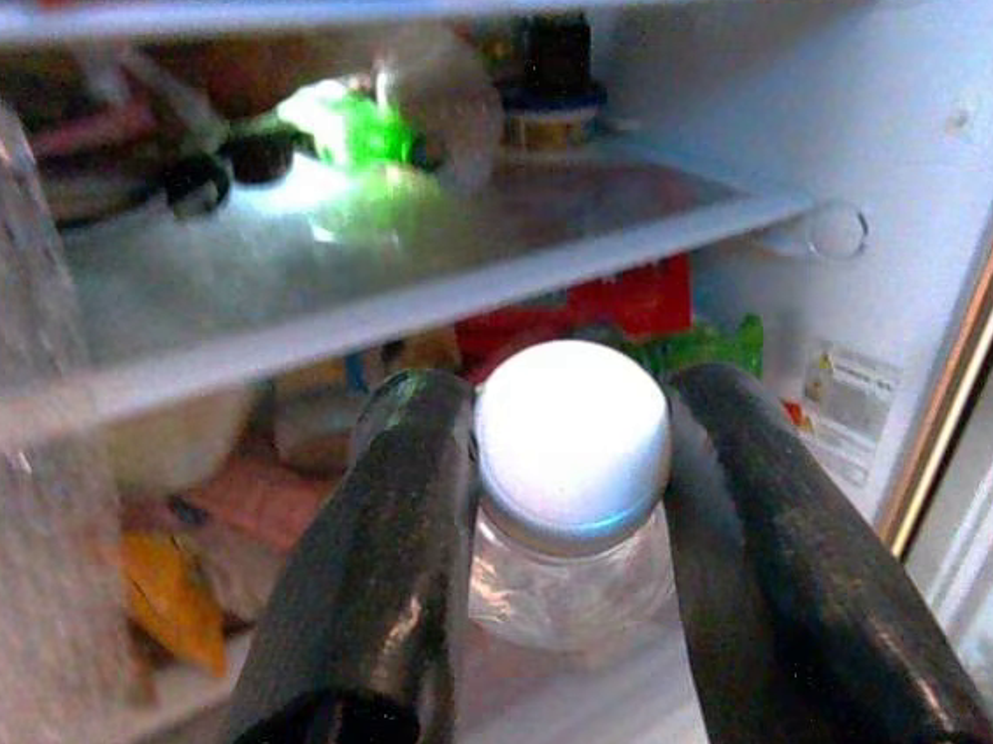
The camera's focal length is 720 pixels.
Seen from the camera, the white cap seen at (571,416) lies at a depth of 3.6 in.
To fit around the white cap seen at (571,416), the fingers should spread 0.9 in.
